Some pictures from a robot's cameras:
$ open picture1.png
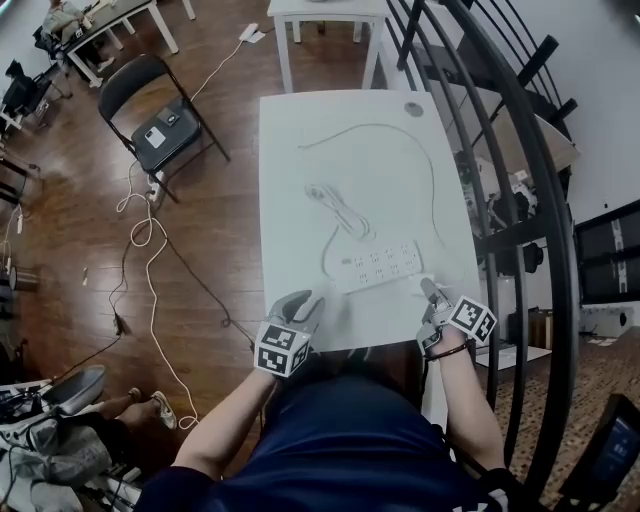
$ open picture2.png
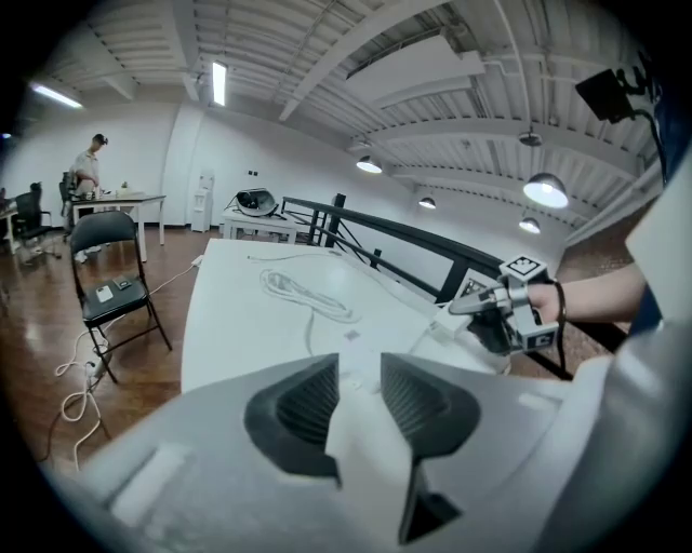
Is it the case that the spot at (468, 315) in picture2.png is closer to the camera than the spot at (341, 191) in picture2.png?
Yes
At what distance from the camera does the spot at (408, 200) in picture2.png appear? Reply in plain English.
Around 16.7 feet.
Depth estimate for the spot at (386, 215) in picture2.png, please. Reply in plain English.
16.1 feet or so.
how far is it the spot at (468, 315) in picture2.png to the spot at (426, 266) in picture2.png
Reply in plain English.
Roughly 15.4 feet in a straight line.
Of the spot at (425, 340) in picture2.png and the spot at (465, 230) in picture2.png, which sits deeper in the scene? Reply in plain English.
the spot at (465, 230) in picture2.png
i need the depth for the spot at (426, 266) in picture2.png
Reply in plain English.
14.8 feet from the camera.
